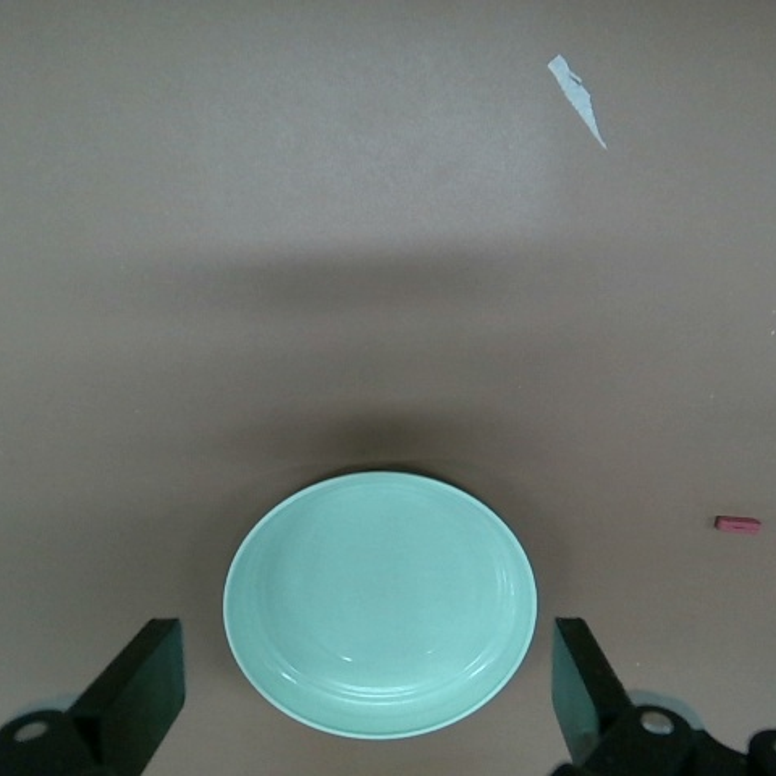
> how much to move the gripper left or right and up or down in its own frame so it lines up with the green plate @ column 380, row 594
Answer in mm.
9 mm to the left, 91 mm down
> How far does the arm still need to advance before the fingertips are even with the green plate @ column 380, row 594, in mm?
242 mm
